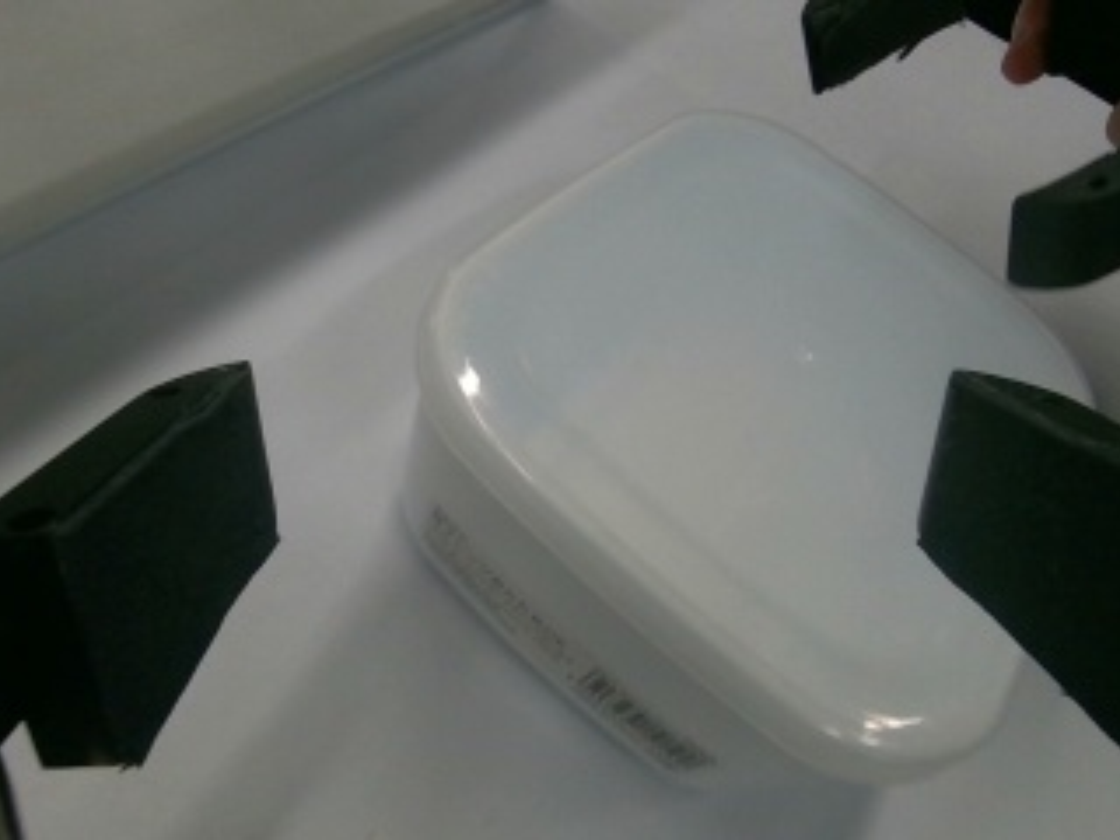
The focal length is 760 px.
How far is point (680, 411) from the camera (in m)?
0.13
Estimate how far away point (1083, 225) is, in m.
0.13
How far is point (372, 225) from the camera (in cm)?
21.8
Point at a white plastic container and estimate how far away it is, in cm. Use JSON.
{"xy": [715, 435], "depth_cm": 13.3}
